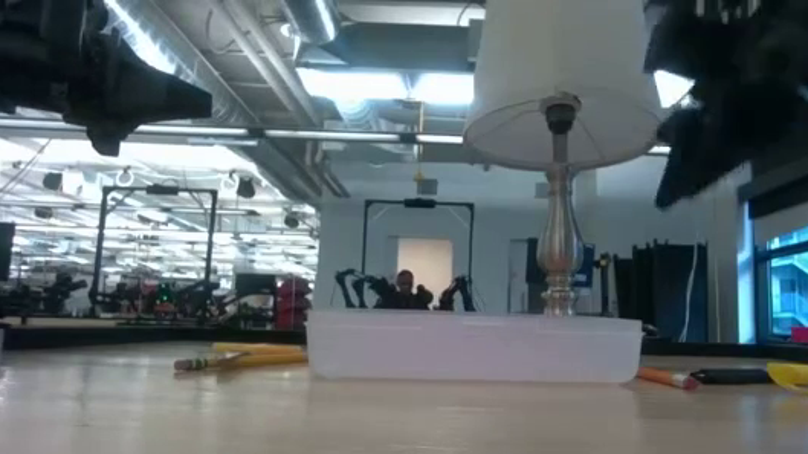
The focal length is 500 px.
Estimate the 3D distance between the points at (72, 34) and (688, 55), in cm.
42.1
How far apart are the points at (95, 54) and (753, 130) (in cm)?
47.7
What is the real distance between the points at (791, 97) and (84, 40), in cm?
46.2
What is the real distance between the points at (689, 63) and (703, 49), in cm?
2.0
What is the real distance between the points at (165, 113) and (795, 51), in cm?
47.4
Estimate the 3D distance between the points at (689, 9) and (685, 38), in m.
0.020
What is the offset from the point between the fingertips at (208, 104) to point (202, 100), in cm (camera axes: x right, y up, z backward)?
0.2, -0.1, 1.4
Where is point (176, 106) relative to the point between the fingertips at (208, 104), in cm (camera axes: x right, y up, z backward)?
-1.4, -1.0, 2.6
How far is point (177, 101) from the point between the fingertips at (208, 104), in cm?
3.1
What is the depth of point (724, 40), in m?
0.355
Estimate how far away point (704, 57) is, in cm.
36.5
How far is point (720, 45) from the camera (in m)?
0.357
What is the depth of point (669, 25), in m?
0.360
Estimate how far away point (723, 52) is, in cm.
36.0
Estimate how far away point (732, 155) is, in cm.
34.7
